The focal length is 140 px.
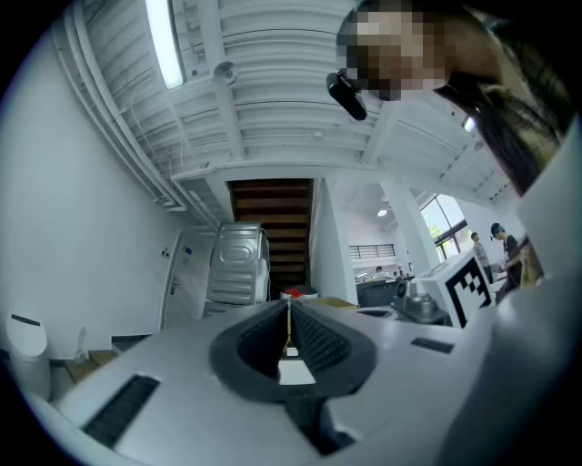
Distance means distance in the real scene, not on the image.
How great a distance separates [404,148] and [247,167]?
220.9 centimetres

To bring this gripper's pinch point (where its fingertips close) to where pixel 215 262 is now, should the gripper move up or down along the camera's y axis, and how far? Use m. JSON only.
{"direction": "down", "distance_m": 0.240}

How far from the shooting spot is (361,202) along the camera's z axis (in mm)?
2966

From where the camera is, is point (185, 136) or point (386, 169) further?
point (386, 169)

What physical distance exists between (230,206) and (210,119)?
134.1 cm

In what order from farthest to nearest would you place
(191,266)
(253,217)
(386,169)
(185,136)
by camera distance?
(191,266) → (253,217) → (386,169) → (185,136)

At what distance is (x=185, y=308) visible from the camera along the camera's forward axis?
222.8 centimetres

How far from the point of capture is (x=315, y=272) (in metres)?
2.479

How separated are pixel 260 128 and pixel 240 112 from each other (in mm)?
292

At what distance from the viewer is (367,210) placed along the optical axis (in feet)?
10.628

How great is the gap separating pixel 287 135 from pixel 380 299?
2078 mm

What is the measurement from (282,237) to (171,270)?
85.22 inches

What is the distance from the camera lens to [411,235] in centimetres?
124.2

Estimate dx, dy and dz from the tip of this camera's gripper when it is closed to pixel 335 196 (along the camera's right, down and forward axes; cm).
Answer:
(53.7, -50.0, 148.5)

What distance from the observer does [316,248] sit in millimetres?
2313

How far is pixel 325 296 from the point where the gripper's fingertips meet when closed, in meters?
1.925

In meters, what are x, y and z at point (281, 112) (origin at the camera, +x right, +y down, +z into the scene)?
(-0.095, -1.301, 1.199)

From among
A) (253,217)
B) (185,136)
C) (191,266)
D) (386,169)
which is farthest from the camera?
(191,266)

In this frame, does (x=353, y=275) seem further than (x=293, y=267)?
No

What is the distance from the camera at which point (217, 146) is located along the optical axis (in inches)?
57.47

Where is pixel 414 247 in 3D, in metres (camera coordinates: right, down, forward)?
(1.361, 0.158, 1.203)

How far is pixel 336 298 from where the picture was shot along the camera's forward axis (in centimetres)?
124.6

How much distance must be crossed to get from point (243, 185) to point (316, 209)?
1.205 metres

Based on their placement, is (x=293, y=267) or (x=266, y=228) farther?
(x=293, y=267)

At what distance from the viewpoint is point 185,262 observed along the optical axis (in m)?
2.423

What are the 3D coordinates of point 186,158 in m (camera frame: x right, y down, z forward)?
(-1.456, -1.044, 1.525)

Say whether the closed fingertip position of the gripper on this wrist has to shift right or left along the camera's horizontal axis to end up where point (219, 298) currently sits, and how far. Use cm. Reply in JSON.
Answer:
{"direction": "left", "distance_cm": 64.5}
